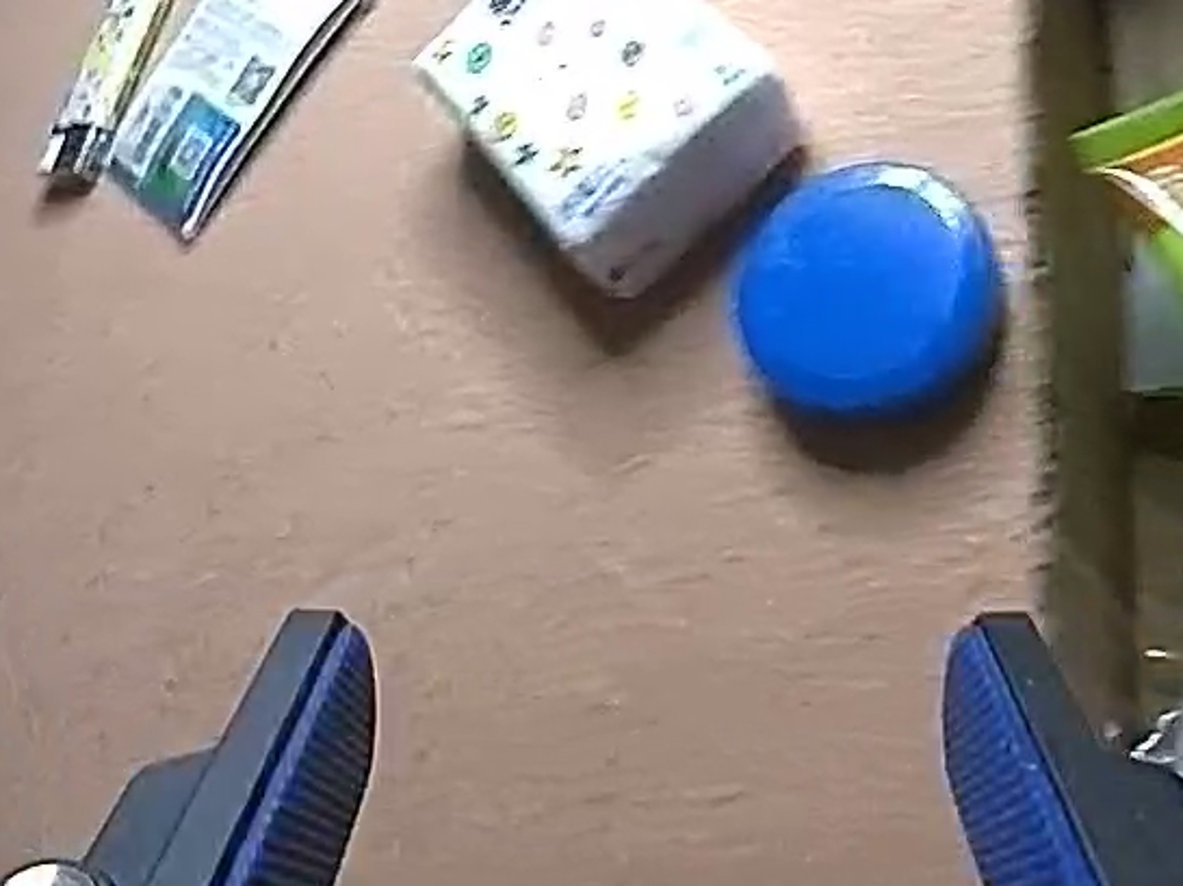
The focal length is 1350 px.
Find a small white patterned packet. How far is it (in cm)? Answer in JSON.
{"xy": [605, 107], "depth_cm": 26.3}
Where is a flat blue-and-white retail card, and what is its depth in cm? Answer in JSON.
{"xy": [258, 53], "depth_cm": 35.2}
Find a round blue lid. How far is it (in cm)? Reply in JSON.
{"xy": [867, 313], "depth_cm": 23.8}
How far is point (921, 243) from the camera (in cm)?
23.9
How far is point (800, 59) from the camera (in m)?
0.28
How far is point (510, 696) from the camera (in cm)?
25.3
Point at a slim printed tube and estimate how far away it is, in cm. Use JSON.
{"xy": [118, 66], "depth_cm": 38.0}
